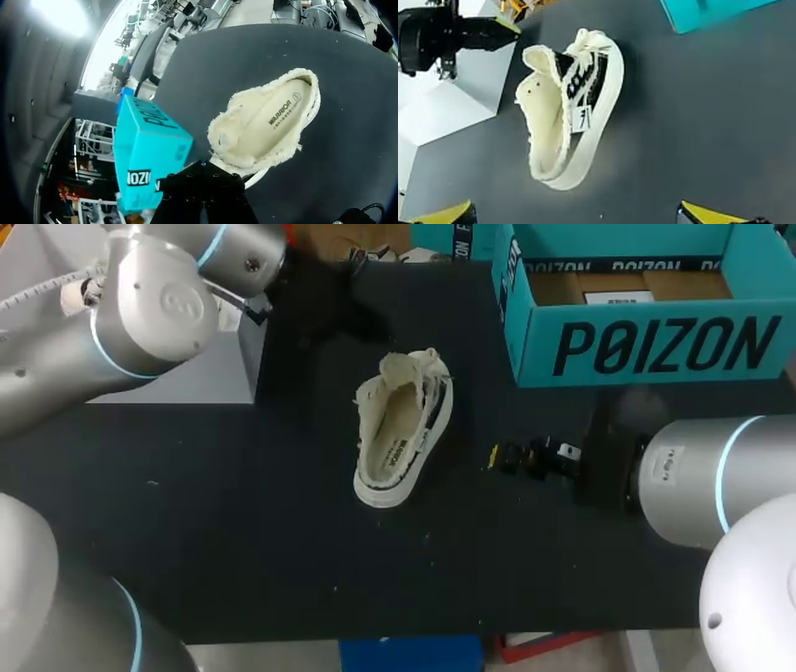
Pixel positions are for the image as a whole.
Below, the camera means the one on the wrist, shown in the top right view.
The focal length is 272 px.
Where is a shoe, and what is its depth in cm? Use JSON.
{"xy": [570, 104], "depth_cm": 34.0}
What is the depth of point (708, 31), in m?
0.379
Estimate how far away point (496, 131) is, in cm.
53.9
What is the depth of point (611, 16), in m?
0.533
